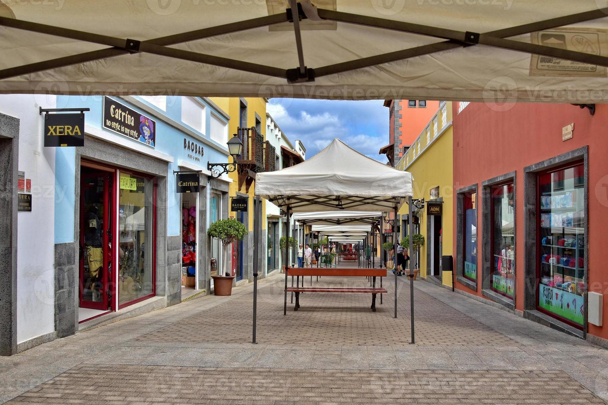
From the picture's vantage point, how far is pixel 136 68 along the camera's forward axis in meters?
3.20

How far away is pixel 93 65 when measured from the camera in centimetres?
318

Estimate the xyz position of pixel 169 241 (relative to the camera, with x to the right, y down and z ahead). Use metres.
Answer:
(-2.77, 0.79, 10.78)

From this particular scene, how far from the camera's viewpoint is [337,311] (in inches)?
396

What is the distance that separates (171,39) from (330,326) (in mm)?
6098

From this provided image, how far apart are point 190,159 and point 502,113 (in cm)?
699

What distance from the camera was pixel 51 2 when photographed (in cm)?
287

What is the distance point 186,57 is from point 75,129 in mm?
4171

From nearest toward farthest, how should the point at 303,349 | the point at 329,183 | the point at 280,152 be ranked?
1. the point at 303,349
2. the point at 329,183
3. the point at 280,152

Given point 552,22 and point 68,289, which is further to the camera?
point 68,289

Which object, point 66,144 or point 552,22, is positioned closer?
point 552,22

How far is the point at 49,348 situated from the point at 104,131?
337cm

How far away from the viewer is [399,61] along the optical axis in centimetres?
307

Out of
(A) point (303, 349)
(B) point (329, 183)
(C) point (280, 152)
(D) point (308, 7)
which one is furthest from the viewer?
(C) point (280, 152)

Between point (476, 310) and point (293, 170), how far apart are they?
16.6ft

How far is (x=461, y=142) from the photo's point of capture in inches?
579

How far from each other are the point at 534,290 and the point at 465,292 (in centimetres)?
476

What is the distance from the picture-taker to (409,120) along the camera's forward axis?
124 feet

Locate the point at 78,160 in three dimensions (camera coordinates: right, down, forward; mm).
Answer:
(-3177, -597, 7383)

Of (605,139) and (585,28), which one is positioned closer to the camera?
(585,28)

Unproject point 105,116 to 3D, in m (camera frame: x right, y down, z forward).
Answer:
(-3.07, -1.33, 8.10)

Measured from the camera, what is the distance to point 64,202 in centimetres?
707

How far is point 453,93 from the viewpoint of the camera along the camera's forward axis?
3178 millimetres
